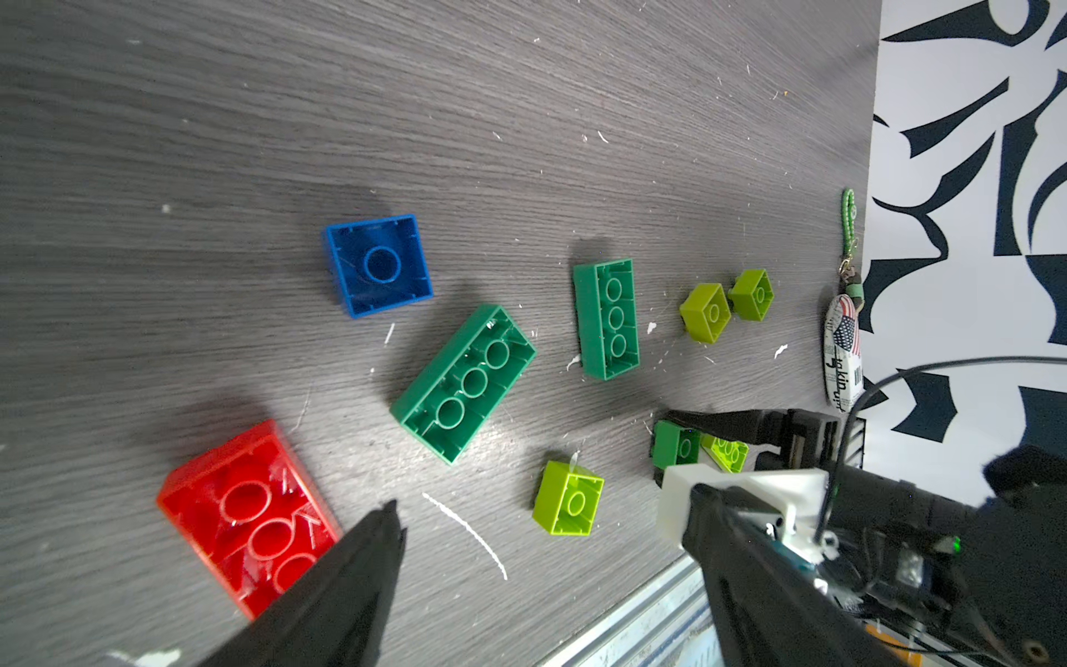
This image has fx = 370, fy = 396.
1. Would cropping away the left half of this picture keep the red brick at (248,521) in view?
no
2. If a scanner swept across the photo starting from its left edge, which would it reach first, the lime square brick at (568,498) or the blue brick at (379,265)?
the blue brick
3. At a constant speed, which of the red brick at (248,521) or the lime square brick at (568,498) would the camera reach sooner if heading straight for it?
the red brick
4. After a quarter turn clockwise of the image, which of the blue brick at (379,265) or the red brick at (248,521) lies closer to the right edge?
the blue brick
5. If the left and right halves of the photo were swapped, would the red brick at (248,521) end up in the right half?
yes
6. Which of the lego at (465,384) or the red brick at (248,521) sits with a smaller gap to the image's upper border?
the lego
